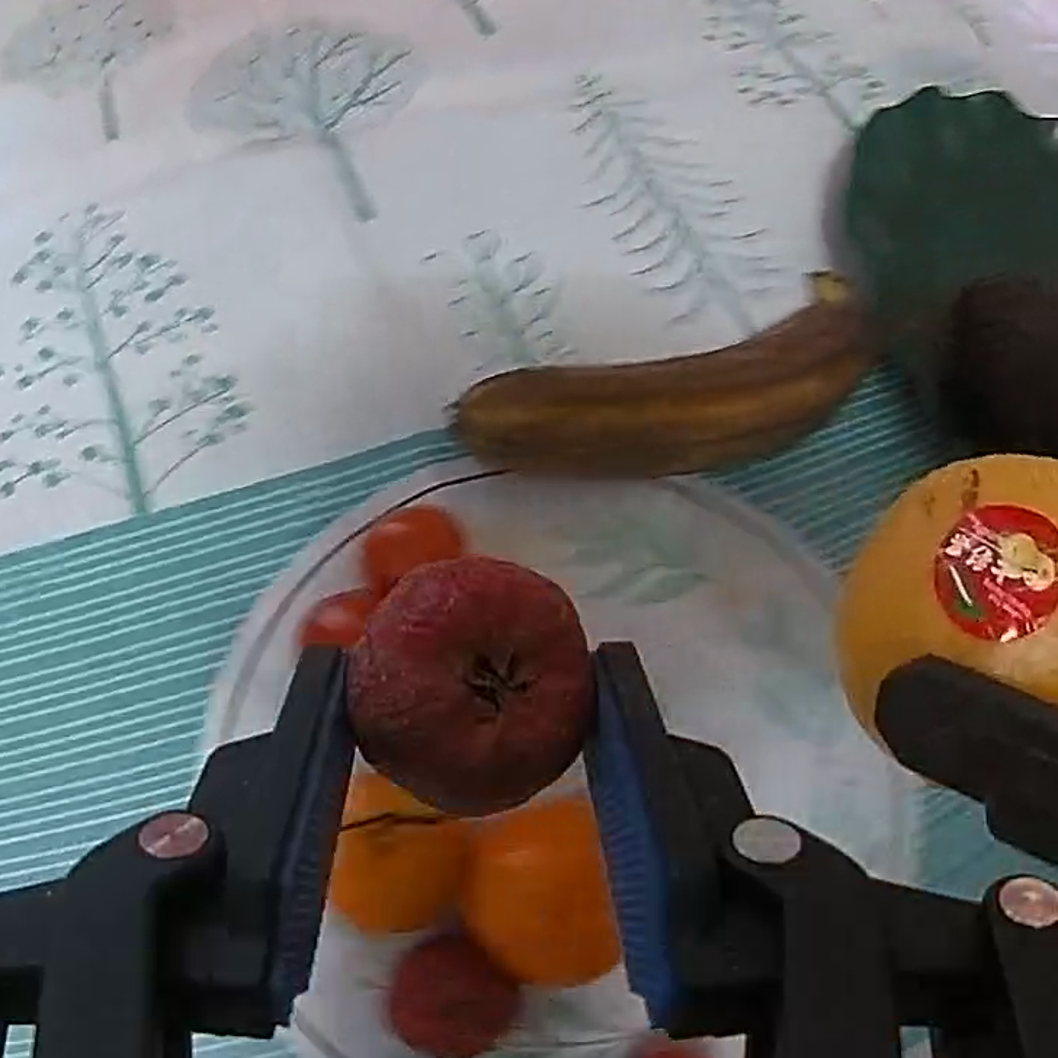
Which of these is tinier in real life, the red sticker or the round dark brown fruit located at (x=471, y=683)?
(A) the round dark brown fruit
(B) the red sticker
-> B
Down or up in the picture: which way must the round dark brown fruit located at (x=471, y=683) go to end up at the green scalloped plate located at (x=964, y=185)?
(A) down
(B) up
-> B
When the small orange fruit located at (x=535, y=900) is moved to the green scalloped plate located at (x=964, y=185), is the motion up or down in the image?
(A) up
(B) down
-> A
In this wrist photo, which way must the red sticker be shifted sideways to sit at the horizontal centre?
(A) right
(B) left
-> B
